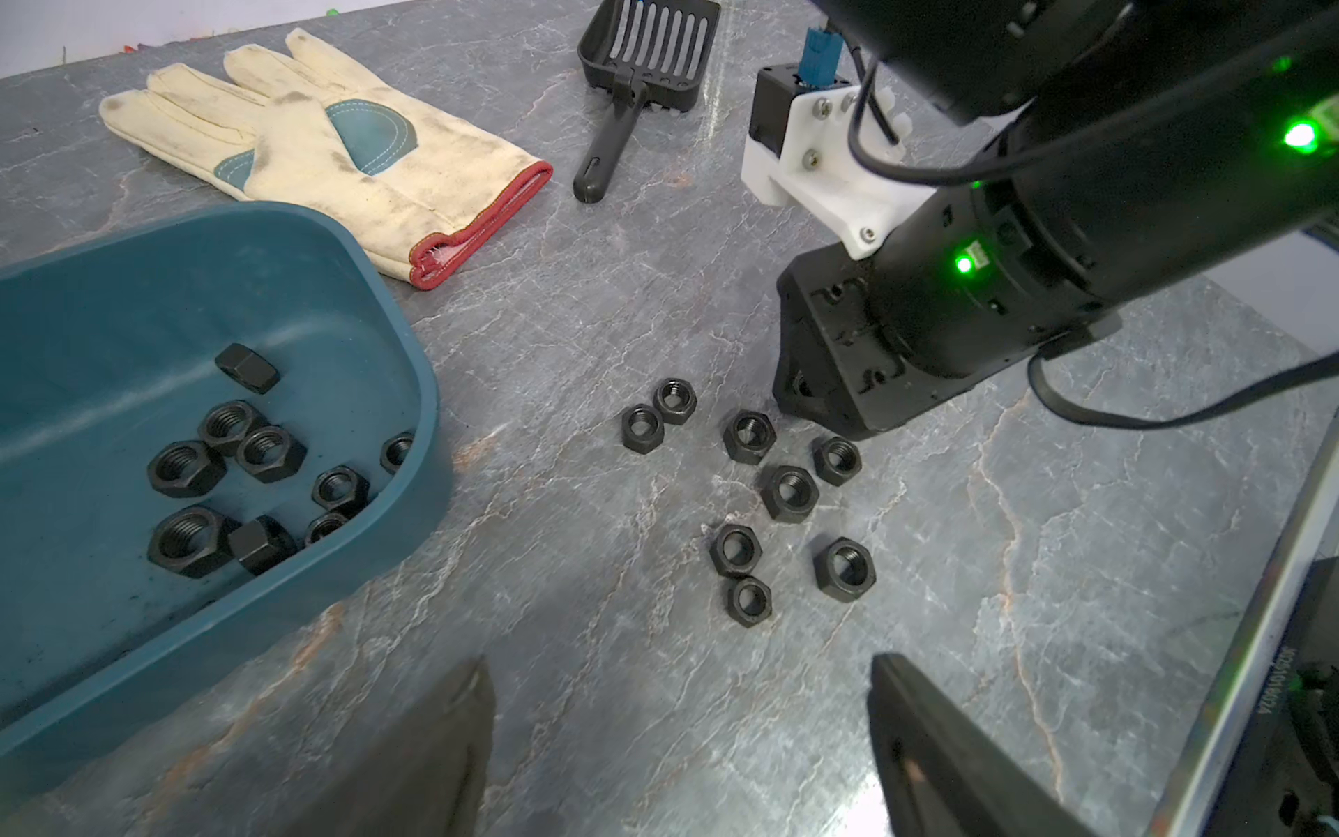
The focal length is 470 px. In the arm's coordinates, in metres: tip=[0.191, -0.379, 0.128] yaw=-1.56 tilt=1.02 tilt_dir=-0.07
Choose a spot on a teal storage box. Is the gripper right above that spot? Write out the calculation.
Teal storage box: at (123, 312)
Spot straight below the gripper: (638, 699)
Offset right in the image ≈ -0.228 m
Offset up in the image ≈ 0.133 m
Image right, in the arm's axes = (cos(yaw), sin(yaw)) = (cos(-1.56), sin(-1.56)) = (0.011, -1.000)
Image up, in the arm's axes = (-sin(yaw), cos(yaw)) = (1.000, 0.011)
Move = offset right × image right + offset up × image up = -0.228 × (0.011, -1.000) + 0.133 × (1.000, 0.011) = (0.130, 0.229) m
Goal = tip + move = (0.191, -0.379) + (0.130, 0.229) = (0.321, -0.150) m
Length of the move = √(0.130² + 0.229²) = 0.263 m
Lined up (within 0.02 m)? 0.263 ≥ 0.02, so no
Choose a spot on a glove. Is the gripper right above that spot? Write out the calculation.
Glove: at (314, 137)
Spot straight below the gripper: (638, 699)
Offset right in the image ≈ -0.213 m
Offset up in the image ≈ 0.282 m
Image right, in the arm's axes = (cos(yaw), sin(yaw)) = (cos(-1.56), sin(-1.56)) = (0.011, -1.000)
Image up, in the arm's axes = (-sin(yaw), cos(yaw)) = (1.000, 0.011)
Move = offset right × image right + offset up × image up = -0.213 × (0.011, -1.000) + 0.282 × (1.000, 0.011) = (0.280, 0.216) m
Goal = tip + move = (0.191, -0.379) + (0.280, 0.216) = (0.471, -0.163) m
Length of the move = √(0.280² + 0.216²) = 0.354 m
Lined up (within 0.02 m)? 0.354 ≥ 0.02, so no
